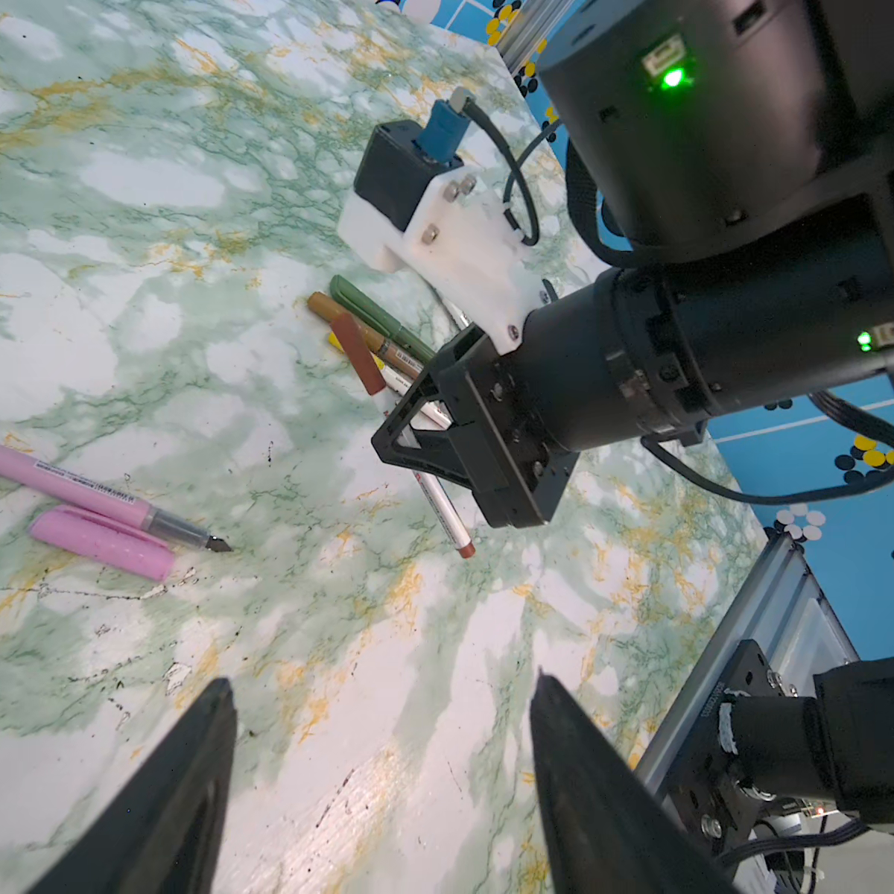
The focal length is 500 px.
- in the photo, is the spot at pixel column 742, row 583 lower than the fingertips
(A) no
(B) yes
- A
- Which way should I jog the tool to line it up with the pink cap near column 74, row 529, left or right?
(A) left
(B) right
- A
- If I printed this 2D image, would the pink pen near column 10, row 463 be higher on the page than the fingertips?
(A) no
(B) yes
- B
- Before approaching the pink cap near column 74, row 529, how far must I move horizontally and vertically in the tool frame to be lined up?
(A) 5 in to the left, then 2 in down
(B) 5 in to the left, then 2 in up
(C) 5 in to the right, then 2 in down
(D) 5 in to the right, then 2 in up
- A
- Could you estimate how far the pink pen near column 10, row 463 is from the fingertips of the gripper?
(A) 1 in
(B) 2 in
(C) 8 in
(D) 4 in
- C
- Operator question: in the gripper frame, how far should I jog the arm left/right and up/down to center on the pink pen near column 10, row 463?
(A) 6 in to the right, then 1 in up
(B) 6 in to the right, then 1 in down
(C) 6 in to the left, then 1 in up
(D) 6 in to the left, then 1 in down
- D
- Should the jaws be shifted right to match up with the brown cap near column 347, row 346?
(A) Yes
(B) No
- B
